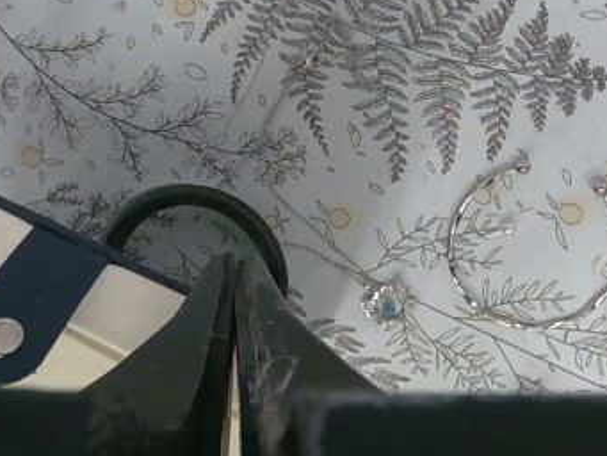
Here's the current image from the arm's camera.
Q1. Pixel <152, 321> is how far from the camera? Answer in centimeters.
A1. 17 cm

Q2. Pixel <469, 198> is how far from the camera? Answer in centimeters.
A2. 28 cm

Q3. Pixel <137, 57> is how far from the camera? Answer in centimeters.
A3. 28 cm

